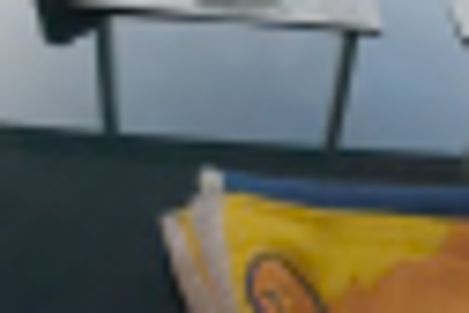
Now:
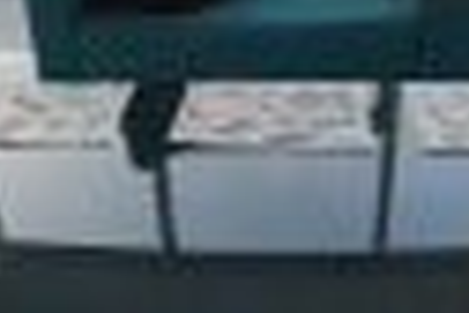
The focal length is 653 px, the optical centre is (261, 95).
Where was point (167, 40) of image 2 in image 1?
out of view
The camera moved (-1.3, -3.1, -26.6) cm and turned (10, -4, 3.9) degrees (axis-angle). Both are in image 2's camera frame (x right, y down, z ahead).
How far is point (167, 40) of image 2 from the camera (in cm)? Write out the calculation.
Match in image 1: out of view, so can't triangulate
Depth by eye ~ 112.8 cm
